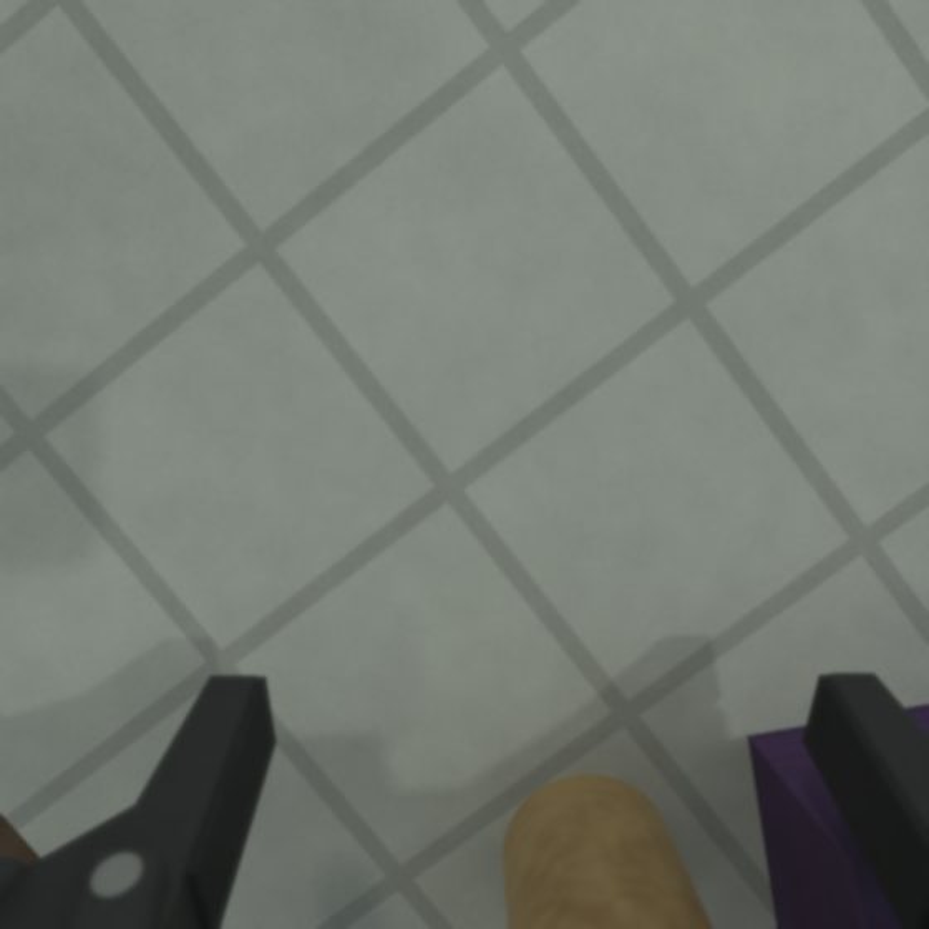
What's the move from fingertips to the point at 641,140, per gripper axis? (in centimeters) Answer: right by 1.8cm; up by 7.1cm; forward by 5.1cm
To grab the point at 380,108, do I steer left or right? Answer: left
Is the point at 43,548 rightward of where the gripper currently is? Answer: no
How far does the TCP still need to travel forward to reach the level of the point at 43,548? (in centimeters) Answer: approx. 2.9cm
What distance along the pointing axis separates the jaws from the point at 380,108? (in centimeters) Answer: approx. 5.2cm
